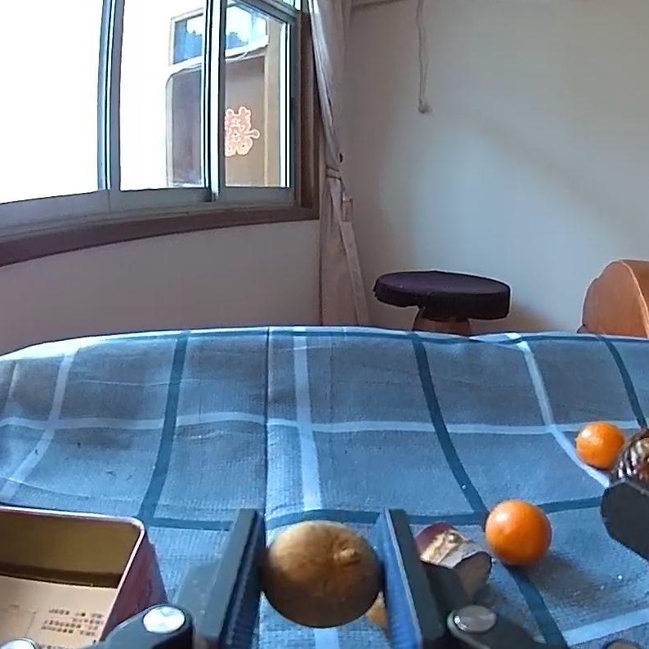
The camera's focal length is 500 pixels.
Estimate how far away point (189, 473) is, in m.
0.324
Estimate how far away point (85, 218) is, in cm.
121.9
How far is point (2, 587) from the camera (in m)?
0.210
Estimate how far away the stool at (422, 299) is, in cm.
213.3
